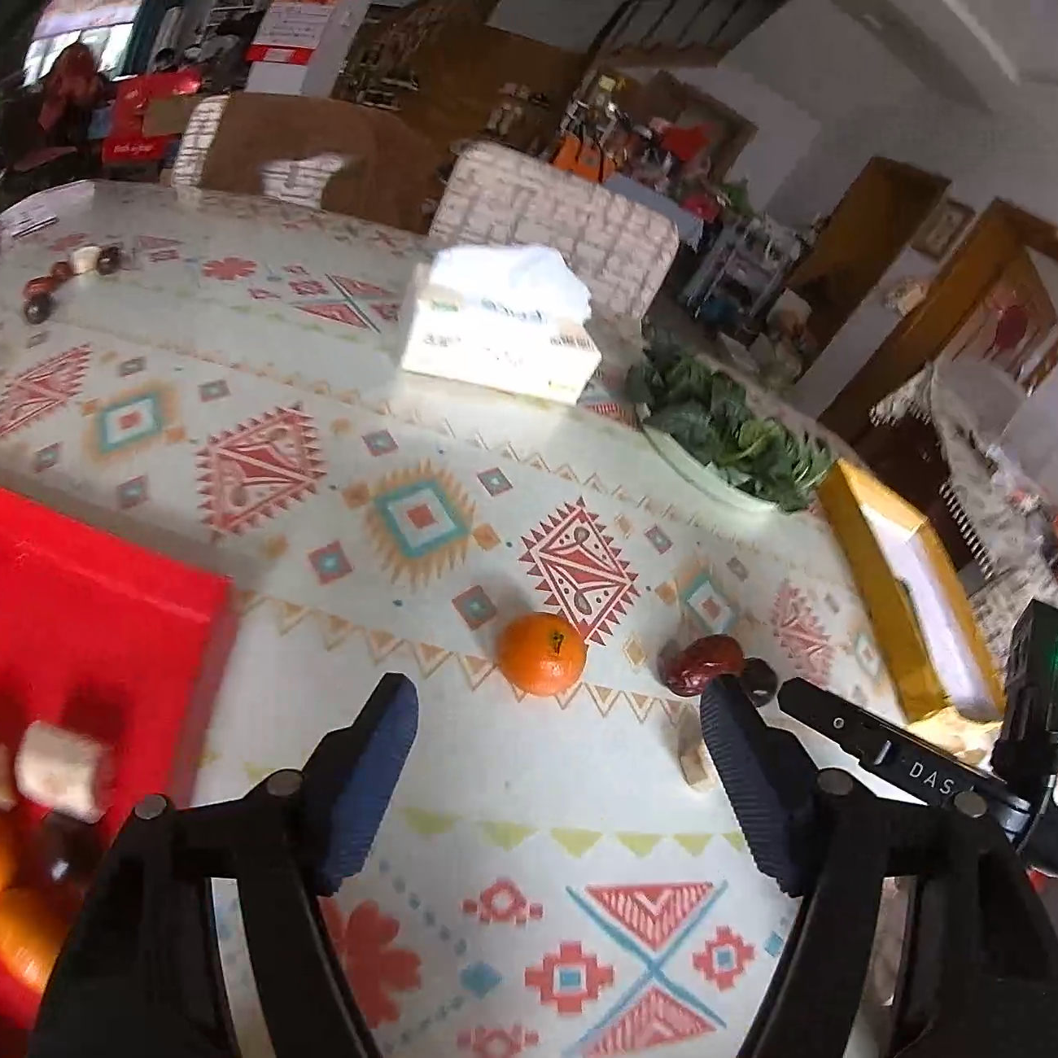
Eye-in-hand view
How much jaw opening does the orange at 542,653 require?
[a] 2.2 cm
[b] 3.8 cm
[c] 1.2 cm
[d] 6.8 cm
b
distance from camera to the orange at 542,653?
[a] 31.6 cm
[b] 20.0 cm
b
